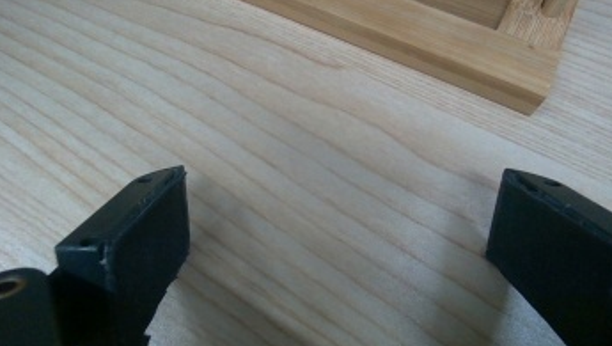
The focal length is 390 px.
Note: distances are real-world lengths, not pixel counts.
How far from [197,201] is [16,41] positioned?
0.313 feet

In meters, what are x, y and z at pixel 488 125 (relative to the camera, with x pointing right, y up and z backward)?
(0.056, 0.015, -0.120)

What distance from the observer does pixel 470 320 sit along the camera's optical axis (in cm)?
9.4

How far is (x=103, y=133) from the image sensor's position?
11.8cm

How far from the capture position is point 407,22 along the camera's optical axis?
126 millimetres

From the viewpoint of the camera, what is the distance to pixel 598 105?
0.124m

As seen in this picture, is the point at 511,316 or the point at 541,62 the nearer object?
the point at 511,316

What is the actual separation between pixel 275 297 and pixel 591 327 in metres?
0.063

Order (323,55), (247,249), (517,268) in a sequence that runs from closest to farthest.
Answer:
(517,268)
(247,249)
(323,55)

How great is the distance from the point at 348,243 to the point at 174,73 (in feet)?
0.264

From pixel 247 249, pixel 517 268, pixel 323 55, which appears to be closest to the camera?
pixel 517 268

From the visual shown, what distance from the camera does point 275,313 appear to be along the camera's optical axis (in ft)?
0.309

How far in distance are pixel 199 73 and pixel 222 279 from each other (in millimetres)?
70

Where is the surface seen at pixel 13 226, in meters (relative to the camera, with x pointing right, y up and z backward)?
(-0.080, -0.015, -0.104)

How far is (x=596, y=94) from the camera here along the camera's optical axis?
12.6 centimetres

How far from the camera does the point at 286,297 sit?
0.096 m

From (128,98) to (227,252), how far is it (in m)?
0.063

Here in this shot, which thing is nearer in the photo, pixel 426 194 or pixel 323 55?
pixel 426 194

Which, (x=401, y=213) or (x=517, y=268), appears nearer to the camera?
(x=517, y=268)

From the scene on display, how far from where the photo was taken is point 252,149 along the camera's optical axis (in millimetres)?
115

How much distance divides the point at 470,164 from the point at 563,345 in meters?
0.050

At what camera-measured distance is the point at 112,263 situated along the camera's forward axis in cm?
6.0

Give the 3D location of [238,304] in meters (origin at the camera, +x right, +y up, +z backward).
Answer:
(-0.017, -0.032, -0.095)
